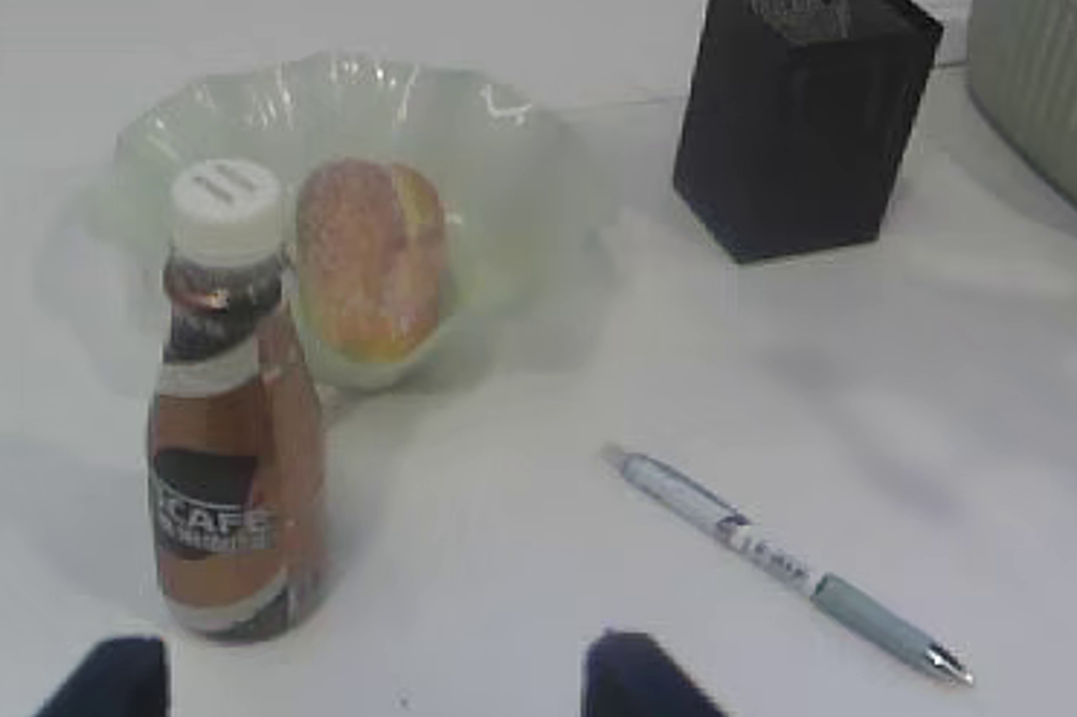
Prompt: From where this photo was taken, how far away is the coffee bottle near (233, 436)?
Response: 42.3 centimeters

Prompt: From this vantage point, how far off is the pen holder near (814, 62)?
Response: 58.5 centimeters

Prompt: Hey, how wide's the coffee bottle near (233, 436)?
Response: 4.9 centimeters

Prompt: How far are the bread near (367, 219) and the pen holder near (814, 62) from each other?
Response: 19.5 centimeters

